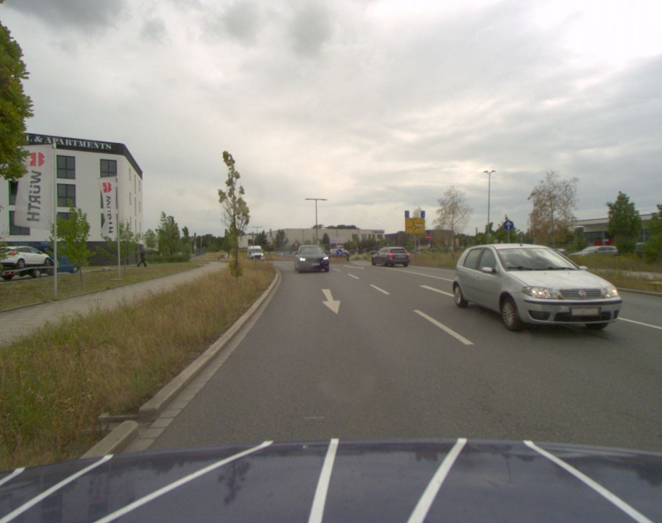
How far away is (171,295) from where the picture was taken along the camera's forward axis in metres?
11.4

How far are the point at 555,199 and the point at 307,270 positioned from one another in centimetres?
1734

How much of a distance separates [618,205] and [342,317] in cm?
2781

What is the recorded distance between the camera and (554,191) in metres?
26.2

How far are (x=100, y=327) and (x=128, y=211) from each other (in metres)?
44.6

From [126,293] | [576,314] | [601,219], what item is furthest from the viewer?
[601,219]

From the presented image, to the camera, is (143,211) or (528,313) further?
(143,211)

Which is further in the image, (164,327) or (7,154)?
(164,327)

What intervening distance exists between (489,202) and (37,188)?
137ft

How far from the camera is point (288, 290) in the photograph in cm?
1467

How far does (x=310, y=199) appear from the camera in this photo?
42.2m

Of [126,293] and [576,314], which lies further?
[126,293]

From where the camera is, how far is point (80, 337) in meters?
6.40

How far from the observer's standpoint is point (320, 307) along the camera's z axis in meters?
10.3

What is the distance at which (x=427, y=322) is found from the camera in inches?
310

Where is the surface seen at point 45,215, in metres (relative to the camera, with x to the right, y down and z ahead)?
(-12.86, -2.07, 17.10)

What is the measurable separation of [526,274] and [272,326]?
533 centimetres

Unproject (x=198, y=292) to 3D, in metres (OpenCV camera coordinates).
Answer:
(-4.36, 1.02, 12.46)

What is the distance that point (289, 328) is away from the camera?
7.81 m

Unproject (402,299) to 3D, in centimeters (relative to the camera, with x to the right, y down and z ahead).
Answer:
(213, 112, 1117)

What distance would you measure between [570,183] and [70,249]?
30993 millimetres

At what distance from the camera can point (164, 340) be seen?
5998 millimetres

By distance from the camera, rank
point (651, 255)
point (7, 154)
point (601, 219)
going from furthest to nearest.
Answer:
point (601, 219)
point (651, 255)
point (7, 154)
